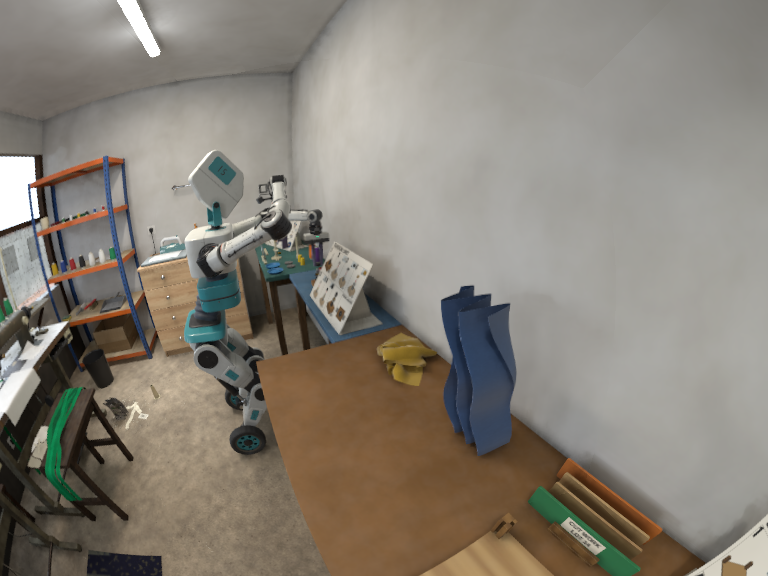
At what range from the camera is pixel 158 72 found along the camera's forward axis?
1.417 m

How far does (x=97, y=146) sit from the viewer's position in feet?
5.058

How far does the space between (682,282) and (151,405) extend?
8.785ft

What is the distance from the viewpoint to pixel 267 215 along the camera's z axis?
2.913 feet

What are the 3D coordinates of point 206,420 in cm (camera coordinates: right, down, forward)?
(-116.2, 86.7, 155.6)

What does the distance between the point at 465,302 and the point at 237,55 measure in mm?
2477

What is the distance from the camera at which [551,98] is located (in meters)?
0.453

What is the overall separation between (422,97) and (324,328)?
935 mm

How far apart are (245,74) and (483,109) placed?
8.459ft

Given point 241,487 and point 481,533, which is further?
point 241,487

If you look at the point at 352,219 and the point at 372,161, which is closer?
the point at 372,161

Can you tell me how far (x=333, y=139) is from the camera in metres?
1.538

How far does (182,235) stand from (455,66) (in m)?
2.660

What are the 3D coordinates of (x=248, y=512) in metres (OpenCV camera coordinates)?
(-0.657, 1.088, 1.033)

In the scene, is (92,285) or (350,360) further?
(92,285)

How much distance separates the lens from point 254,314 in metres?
2.918

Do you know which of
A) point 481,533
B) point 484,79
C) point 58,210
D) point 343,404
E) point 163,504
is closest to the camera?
point 481,533

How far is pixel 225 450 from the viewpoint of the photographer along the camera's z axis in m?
1.368

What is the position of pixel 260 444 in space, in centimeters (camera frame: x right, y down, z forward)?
(-68.3, 86.5, 137.6)

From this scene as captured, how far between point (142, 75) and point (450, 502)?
3109 mm

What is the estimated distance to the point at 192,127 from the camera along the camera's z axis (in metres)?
1.989

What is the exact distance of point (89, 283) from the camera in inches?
74.02

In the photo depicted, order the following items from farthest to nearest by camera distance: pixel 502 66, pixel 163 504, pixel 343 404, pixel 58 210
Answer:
pixel 58 210
pixel 163 504
pixel 343 404
pixel 502 66
